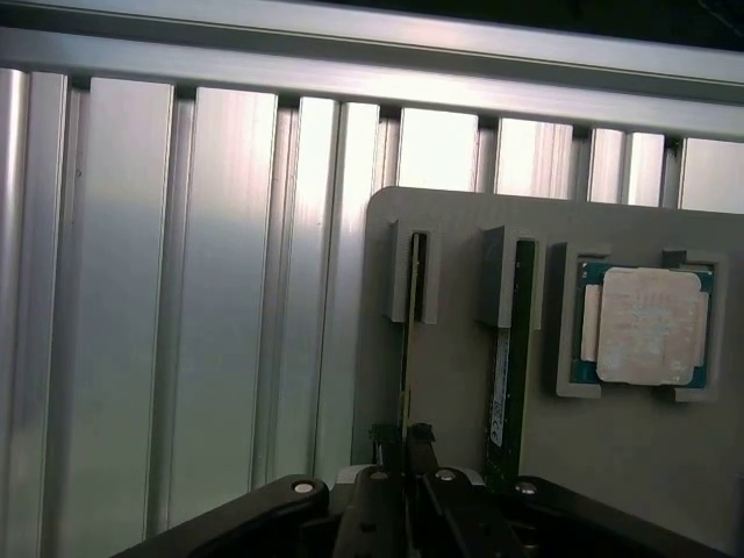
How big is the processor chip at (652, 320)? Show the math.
Physical span ≈ 4.4 cm
Opposite edges: (648, 385), (656, 268)
Apparent span = √((656 - 648)² + (385 - 268)²) = 117 px
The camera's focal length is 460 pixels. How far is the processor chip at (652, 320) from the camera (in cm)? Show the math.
Distance = focal length × physical span / apparent span = 460 × 4.4 / 117 = 17.3 cm
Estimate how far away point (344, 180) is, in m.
0.18
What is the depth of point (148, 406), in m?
0.18
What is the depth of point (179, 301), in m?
0.18
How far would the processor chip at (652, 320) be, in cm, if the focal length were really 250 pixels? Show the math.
Distance = focal length × physical span / apparent span = 250 × 4.4 / 117 = 9.4 cm
